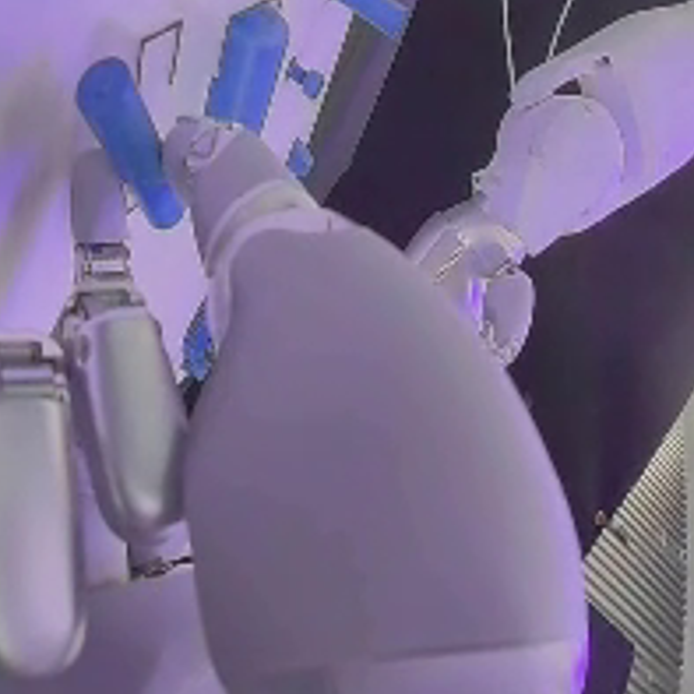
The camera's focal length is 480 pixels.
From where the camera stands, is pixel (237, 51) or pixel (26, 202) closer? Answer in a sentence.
Looking at pixel (237, 51) and pixel (26, 202), the camera sits closer to pixel (26, 202).
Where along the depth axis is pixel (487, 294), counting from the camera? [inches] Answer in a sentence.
The camera depth at pixel (487, 294) is 15.5 in.
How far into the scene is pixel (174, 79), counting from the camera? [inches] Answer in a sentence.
The estimated depth of pixel (174, 79) from the camera is 5.0 in.
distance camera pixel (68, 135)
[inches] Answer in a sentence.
From the viewpoint of this photo, pixel (68, 135) is 4.3 in away.
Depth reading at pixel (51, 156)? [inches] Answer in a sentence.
Pixel (51, 156) lies at roughly 4.2 in from the camera.
